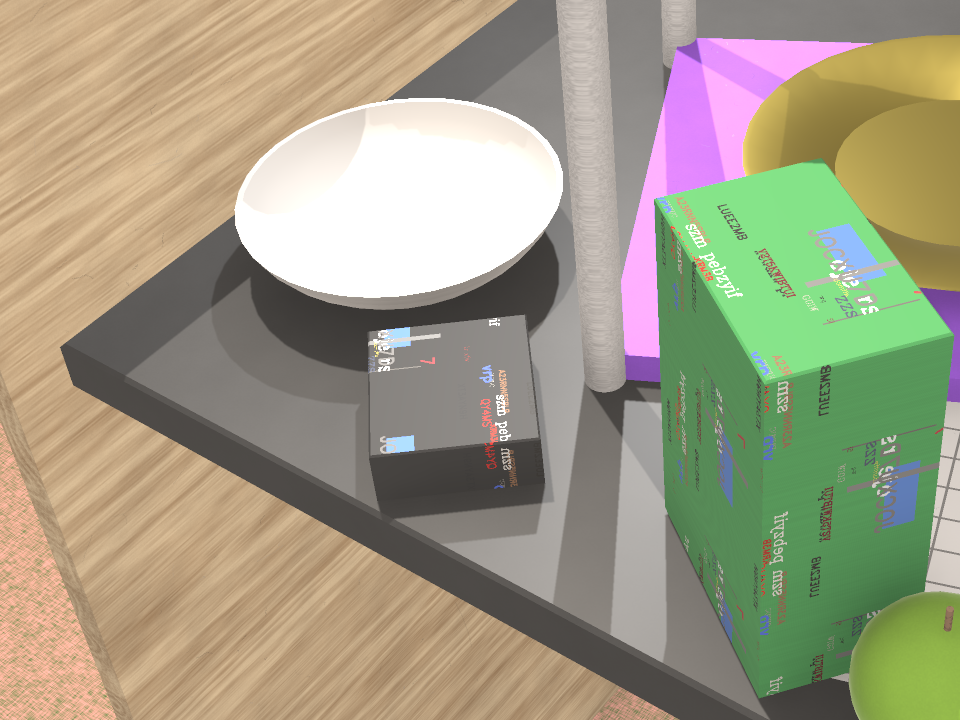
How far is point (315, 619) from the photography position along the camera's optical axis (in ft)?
3.827

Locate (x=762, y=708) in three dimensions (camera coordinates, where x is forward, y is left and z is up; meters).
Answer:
(0.625, -0.102, -0.126)

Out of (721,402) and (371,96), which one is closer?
(721,402)

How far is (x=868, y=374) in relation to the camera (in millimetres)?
531

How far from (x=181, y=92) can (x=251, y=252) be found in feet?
0.432

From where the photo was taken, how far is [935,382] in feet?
1.777

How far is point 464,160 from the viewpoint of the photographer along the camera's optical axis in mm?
871

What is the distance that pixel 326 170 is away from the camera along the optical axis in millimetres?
871

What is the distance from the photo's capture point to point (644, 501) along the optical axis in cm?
70.5

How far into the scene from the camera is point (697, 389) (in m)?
0.602

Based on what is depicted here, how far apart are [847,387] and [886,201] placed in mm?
295

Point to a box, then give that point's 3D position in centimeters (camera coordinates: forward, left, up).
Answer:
[796, 414], at (53.4, -9.8, -1.7)

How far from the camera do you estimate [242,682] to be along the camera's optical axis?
112.4 centimetres

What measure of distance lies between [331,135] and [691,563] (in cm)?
31.7

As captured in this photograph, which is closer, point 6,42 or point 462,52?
point 6,42

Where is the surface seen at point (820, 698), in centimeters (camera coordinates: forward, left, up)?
(62.5, -12.3, -12.2)

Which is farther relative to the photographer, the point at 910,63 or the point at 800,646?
the point at 910,63
